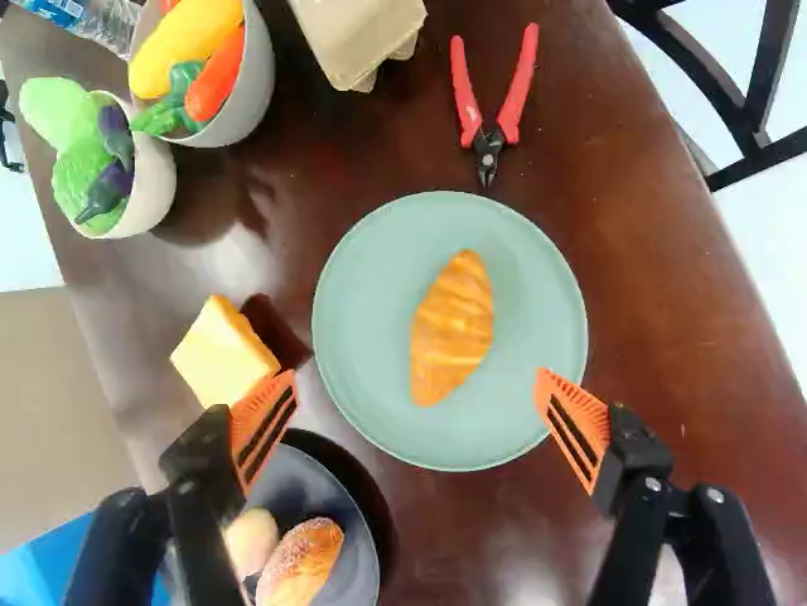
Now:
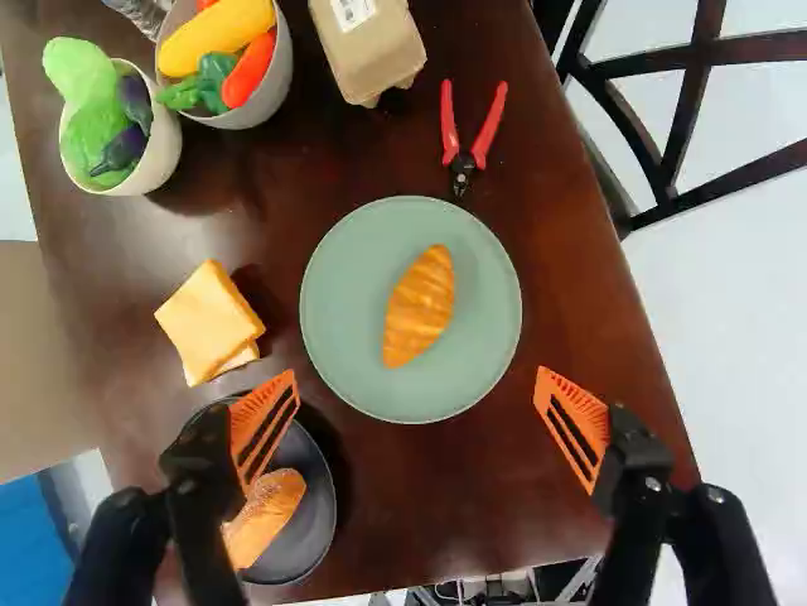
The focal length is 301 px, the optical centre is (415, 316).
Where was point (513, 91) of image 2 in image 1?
[547, 34]
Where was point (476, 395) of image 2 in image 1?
[533, 437]
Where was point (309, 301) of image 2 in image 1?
[322, 331]
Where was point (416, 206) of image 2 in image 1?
[433, 205]
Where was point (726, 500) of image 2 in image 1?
on the gripper
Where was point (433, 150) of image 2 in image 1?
[451, 131]
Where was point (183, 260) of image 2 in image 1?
[194, 296]
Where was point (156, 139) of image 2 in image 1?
[143, 171]
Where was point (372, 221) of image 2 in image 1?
[383, 230]
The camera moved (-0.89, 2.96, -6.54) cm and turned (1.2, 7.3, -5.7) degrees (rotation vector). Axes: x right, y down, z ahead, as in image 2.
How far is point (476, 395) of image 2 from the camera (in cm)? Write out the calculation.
Match in image 1: (533, 437)
Lens distortion: small
Without the rotation = (533, 437) rotated by (-1.2, -7.3, 5.7) degrees = (479, 449)
Shift in y = 449 - 395 = 54 px
Pixels from centre = 449 - 316 = 133 px
Depth = (focal length * move down - pixels from centre * move ahead) / shift = (301 * 2.96 - 133 * (-6.54)) / 54 = (890.96 - (-869.82)) / 54 = 1760.78 / 54 = 32.6 cm
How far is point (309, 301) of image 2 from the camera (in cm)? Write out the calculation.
Match in image 1: (322, 331)
Lens distortion: small
Without the rotation = (322, 331) rotated by (-1.2, -7.3, 5.7) degrees = (277, 326)
Shift in x = 277 - 309 = -32 px
Pixels from centre = 277 - 415 = -138 px
Depth = (focal length * move right - pixels from centre * move ahead) / shift = (301 * (-0.89) - (-138) * (-6.54)) / (-32) = (-267.89 - 902.52) / (-32) = -1170.41 / (-32) = 36.6 cm
